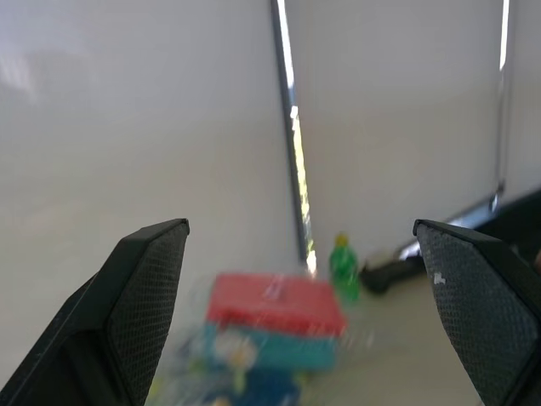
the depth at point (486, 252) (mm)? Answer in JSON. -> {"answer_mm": 74}
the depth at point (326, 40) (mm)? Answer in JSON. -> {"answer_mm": 855}
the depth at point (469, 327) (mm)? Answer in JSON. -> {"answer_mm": 77}
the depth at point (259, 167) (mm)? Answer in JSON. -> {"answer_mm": 824}
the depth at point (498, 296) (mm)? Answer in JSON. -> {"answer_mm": 67}
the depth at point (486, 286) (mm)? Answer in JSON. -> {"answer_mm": 71}
